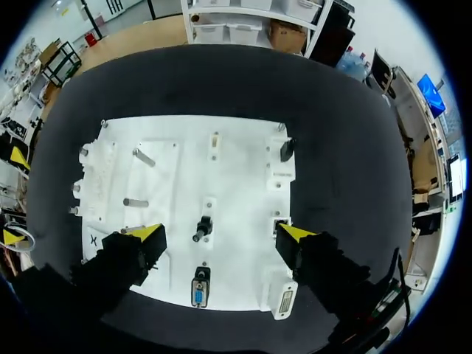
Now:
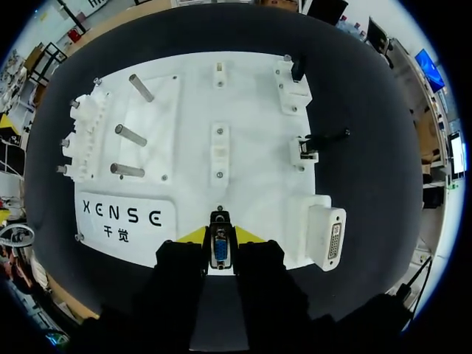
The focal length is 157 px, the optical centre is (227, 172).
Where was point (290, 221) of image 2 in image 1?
[260, 278]
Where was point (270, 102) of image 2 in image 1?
[256, 178]
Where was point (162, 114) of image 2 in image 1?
[162, 181]
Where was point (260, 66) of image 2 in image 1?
[253, 137]
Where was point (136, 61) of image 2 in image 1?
[141, 112]
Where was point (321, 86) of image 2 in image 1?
[310, 154]
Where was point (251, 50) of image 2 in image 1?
[248, 114]
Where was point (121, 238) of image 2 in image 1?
hidden
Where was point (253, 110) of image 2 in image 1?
[239, 186]
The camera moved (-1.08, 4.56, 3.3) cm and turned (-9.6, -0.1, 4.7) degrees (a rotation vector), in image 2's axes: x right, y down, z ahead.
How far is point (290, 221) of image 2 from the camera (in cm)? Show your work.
In image 1: (260, 278)
Lens distortion: too large to triangulate
Depth ~ 12.9 cm
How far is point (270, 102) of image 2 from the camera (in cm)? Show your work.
In image 1: (256, 178)
Lens distortion: too large to triangulate
Depth ~ 14.4 cm
